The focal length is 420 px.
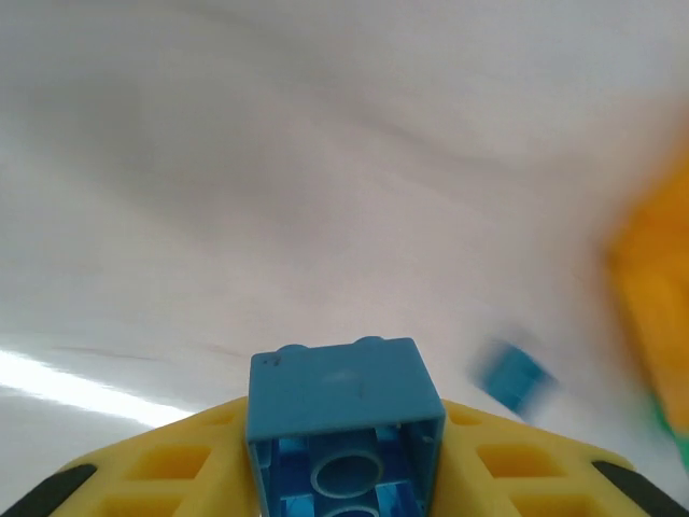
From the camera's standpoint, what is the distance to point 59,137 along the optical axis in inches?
4.70

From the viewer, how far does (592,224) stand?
26.8cm

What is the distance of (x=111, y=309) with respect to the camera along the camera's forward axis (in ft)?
0.461

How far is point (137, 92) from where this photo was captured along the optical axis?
0.125m

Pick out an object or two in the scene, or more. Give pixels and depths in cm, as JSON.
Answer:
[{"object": "blue brick", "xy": [345, 399], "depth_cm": 6.8}]

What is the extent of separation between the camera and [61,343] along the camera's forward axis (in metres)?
0.136

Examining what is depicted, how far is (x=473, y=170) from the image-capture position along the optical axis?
20.3 cm

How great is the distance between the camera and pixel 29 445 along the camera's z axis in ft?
0.461

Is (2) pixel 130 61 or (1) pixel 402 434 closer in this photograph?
(1) pixel 402 434

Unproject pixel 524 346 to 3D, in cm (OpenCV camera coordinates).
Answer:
(12.1, 5.6, 27.3)

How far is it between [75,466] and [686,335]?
1.123ft

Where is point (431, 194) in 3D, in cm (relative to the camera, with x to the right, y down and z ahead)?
(4.3, -3.0, 19.4)

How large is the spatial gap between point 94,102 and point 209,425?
0.328ft

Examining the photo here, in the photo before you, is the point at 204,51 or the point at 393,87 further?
the point at 393,87

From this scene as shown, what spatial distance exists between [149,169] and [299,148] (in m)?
0.053

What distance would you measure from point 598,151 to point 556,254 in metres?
0.065

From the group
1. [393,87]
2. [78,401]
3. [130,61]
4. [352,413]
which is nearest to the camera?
[352,413]

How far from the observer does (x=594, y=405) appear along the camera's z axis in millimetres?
355
